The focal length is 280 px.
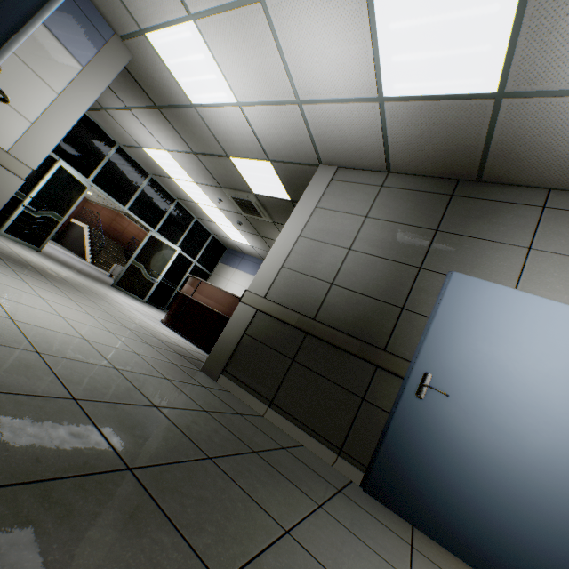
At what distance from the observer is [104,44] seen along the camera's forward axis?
3.81m

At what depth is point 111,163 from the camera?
23.8 feet

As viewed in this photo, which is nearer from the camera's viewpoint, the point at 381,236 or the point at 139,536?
the point at 139,536

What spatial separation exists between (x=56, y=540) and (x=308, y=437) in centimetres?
233

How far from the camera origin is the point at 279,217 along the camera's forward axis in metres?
6.49

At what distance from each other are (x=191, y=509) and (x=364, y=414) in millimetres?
1964

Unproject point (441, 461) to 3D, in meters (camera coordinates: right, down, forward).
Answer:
(1.17, 1.33, 2.13)

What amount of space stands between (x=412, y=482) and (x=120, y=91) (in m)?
6.94

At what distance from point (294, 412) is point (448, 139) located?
317cm

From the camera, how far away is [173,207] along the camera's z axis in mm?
9016

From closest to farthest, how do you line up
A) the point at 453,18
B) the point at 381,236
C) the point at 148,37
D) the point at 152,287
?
the point at 453,18 → the point at 381,236 → the point at 148,37 → the point at 152,287

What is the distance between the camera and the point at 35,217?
6195 mm

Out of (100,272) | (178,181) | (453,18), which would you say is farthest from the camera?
(100,272)

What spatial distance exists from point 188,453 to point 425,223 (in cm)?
312

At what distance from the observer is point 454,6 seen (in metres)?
2.00

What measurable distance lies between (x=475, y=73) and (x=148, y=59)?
4.12 metres

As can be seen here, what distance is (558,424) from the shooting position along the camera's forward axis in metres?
2.01

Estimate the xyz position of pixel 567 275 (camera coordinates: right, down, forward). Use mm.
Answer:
(2467, -81, 2479)

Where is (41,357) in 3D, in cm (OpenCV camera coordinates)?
(-132, 40, 154)

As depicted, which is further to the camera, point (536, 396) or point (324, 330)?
point (324, 330)

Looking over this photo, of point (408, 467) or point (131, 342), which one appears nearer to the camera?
point (408, 467)

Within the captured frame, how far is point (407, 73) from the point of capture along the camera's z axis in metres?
2.52

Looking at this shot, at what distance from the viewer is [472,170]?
305 cm
